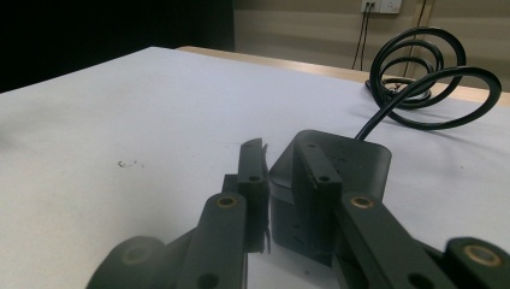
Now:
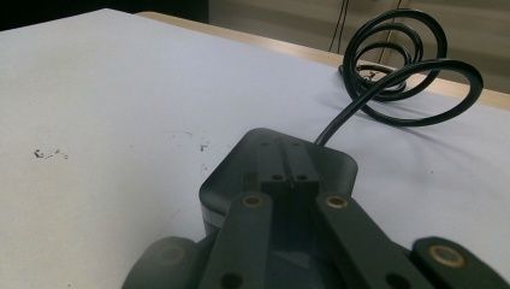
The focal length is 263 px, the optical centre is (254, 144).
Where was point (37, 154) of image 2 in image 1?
[120, 165]
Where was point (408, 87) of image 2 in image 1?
[433, 95]
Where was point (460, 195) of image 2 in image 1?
[490, 186]
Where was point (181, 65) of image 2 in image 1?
[223, 89]
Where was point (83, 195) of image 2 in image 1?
[161, 194]
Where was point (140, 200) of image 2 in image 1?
[207, 196]
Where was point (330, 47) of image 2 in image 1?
[353, 65]
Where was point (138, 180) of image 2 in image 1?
[203, 181]
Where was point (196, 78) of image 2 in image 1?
[238, 99]
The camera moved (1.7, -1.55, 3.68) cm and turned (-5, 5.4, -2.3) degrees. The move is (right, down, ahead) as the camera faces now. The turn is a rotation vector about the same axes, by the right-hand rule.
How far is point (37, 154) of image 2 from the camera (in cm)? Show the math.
Match in image 1: (120, 165)
Lens distortion: small
With the camera's turn undone = (120, 165) rotated by (5, -5.4, 2.3) degrees = (87, 136)
Parallax in x = 87 - 37 = 50 px
Pixels from centre = 87 - 254 = -167 px
Depth = (focal length * move right - pixels from centre * move ahead) / parallax = (263 * 1.7 - (-167) * 3.68) / 50 = (447.1 - (-614.56)) / 50 = 1061.66 / 50 = 21.2 cm
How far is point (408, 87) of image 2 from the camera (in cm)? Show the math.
Match in image 1: (433, 95)
Lens distortion: small
With the camera's turn undone = (433, 95) rotated by (5, -5.4, 2.3) degrees = (404, 81)
Parallax in y = 81 - 87 = -6 px, too small to triangulate
Depth: about 30.9 cm
